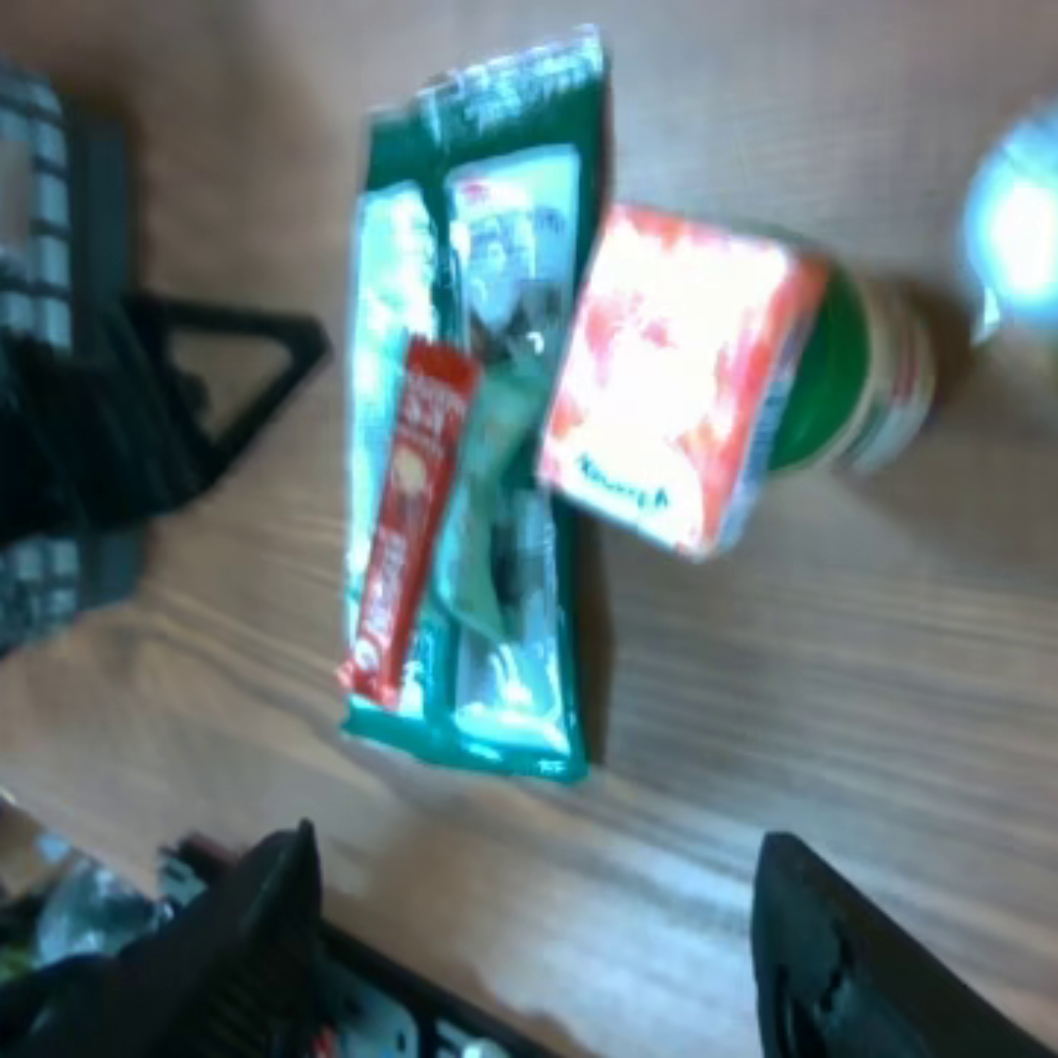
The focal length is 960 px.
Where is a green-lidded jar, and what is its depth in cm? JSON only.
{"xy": [868, 362], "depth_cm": 24.5}
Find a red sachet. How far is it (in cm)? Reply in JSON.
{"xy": [442, 371], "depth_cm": 35.6}
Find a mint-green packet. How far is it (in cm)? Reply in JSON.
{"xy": [489, 157], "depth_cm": 39.5}
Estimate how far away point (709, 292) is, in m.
0.221
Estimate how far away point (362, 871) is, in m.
0.489
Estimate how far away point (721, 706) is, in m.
0.349
